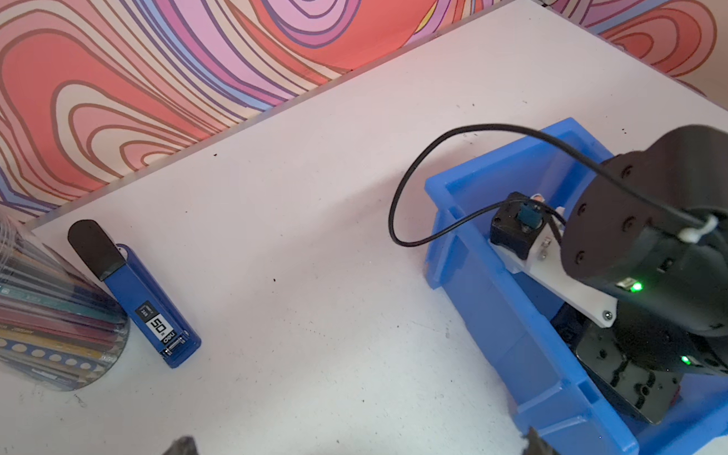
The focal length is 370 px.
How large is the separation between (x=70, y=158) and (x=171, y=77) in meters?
0.14

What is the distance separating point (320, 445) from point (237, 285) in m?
0.17

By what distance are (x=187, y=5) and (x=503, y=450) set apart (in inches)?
20.15

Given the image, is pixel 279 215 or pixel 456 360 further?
pixel 279 215

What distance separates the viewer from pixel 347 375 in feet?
1.07

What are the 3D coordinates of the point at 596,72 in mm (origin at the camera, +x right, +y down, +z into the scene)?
(340, -211, 566)

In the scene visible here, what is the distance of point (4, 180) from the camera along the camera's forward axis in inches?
15.70

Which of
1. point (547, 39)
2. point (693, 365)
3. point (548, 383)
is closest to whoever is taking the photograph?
point (693, 365)

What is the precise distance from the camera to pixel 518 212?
27.0 cm

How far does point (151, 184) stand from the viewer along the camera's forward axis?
0.45 metres

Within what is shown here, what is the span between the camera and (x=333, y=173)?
0.46 meters

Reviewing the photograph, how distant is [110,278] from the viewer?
12.70 inches

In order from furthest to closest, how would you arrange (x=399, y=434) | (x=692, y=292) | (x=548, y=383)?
(x=399, y=434), (x=548, y=383), (x=692, y=292)

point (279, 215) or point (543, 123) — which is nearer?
point (279, 215)

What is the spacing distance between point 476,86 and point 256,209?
354mm

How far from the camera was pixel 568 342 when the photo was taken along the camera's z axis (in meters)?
0.27

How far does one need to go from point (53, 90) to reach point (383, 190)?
0.36 metres

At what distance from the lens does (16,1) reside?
0.33 m

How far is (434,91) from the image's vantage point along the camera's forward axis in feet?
1.79

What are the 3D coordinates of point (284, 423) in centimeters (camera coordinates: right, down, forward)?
(-6.7, 15.5, 30.5)

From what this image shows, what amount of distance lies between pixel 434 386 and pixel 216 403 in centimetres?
19.0

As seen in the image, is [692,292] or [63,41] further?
[63,41]

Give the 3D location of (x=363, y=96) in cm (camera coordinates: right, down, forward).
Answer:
(-0.2, -17.3, 54.0)
